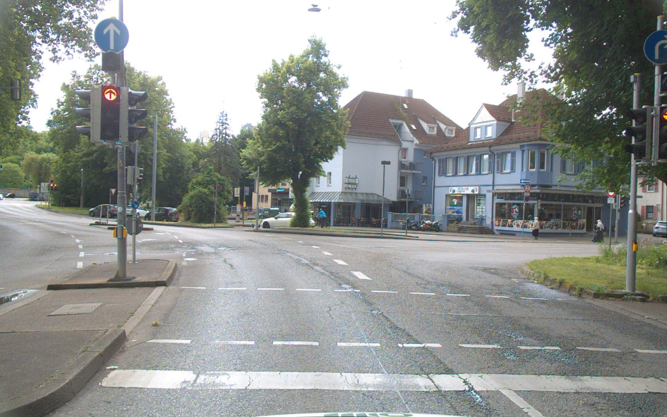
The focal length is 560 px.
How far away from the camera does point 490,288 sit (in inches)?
451

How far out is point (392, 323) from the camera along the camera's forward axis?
7.47 m

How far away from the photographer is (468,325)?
7502 mm

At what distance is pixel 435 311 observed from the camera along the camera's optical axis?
8.58m

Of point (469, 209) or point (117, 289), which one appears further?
point (469, 209)

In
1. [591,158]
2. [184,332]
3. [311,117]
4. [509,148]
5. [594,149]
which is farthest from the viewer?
[509,148]

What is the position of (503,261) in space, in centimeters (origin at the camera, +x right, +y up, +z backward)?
(579, -187, -1967)

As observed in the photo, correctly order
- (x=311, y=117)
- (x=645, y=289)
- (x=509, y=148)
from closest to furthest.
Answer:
(x=645, y=289) < (x=311, y=117) < (x=509, y=148)

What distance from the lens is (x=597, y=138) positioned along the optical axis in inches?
581

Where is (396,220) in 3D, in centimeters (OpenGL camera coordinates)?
(565, -143, -5502)

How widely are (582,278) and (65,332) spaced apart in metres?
10.7

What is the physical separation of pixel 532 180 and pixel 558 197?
5.04 meters

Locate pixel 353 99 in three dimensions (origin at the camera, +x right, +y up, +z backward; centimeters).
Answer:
(169, 1146, -6418)

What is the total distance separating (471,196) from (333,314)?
146 ft

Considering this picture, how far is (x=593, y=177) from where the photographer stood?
48.3 ft

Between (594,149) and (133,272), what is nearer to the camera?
(133,272)

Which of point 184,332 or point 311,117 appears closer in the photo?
point 184,332

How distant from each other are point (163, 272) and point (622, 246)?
59.4 feet

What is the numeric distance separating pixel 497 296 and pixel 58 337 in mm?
7446

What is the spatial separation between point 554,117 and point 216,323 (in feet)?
38.1

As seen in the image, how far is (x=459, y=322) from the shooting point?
7.79m

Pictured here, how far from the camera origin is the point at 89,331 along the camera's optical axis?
6104 millimetres

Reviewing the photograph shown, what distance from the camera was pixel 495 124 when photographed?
158 ft
